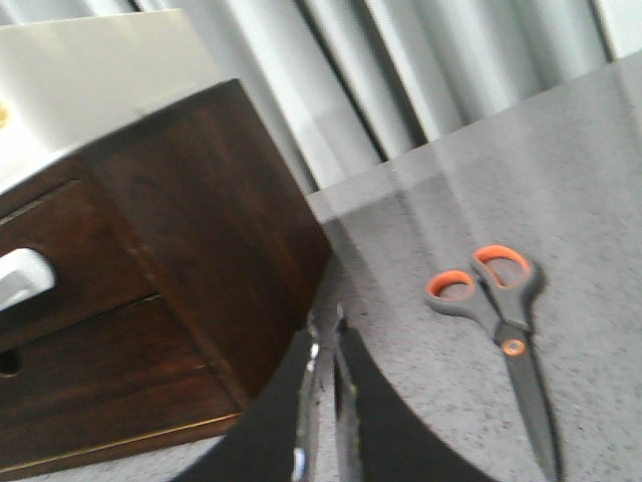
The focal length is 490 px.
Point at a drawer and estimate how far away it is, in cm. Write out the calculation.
Position in the image: (63, 225)
Edge pixels: (31, 201), (77, 320)
Size in the image = sqrt((77 - 31)^2 + (320 - 201)^2) = 128 px
Actual size: about 8.3 cm
Depth = focal length * actual size / size in the image = 490 * 8.3 / 128 = 31.8 cm
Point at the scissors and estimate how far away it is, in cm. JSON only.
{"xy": [483, 295], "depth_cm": 32.6}
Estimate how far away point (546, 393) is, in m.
0.249
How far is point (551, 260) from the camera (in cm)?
34.4
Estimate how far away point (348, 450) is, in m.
0.073
